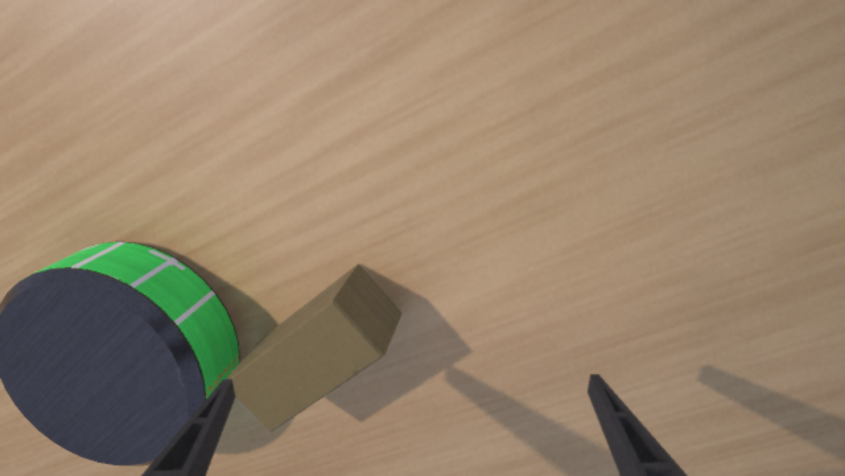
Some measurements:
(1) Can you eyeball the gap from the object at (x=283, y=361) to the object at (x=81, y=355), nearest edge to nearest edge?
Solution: 0.7cm
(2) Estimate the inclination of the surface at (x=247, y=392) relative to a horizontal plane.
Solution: 0 degrees
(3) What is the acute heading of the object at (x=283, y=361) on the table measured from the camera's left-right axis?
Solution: 40 degrees
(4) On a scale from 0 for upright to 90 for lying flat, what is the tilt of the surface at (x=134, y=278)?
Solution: 0 degrees
